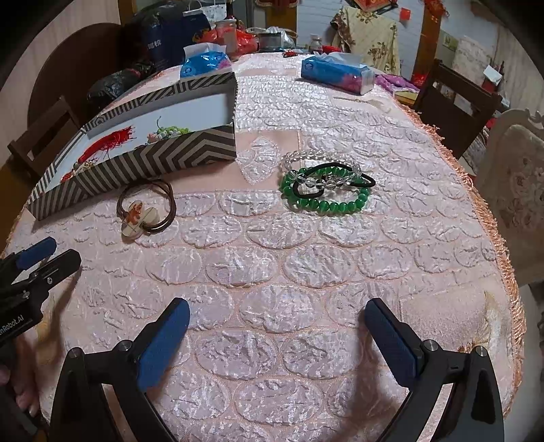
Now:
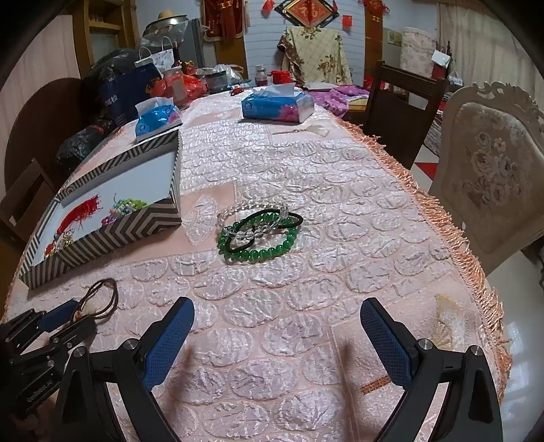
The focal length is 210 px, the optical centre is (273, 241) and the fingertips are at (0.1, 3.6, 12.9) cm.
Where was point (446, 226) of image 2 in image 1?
[493, 231]
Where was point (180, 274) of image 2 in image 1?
[230, 213]
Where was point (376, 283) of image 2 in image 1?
[439, 265]
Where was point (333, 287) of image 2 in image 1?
[403, 259]
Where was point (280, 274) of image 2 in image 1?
[352, 234]
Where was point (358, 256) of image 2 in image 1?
[425, 234]
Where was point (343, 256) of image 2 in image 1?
[412, 229]
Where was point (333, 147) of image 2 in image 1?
[397, 124]
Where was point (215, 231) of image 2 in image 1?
[277, 173]
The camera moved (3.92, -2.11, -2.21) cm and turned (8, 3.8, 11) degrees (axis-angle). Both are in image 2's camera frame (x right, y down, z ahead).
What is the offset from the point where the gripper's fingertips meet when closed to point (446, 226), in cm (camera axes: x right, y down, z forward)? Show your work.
Match in image 1: (493, 231)
Lens distortion: too large to triangulate
Estimated depth: about 17.7 cm
Right of the camera: about 19.5 cm
Down from the camera: about -1.7 cm
From the fingertips = (right, down, depth) - fingertips = (19.5, -1.7, 17.7) - (0.1, 3.6, 12.9) = (19.4, -5.3, 4.8) cm
Between the fingers? no
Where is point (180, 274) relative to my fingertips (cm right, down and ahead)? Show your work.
Match in image 1: (230, 213)
Lens distortion: too large to triangulate
Estimated depth: about 16.7 cm
Right of the camera: about -8.1 cm
Down from the camera: about 2.8 cm
From the fingertips = (right, down, depth) - fingertips = (-8.1, 2.8, 16.7) - (0.1, 3.6, 12.9) = (-8.2, -0.8, 3.8) cm
Between the fingers? no
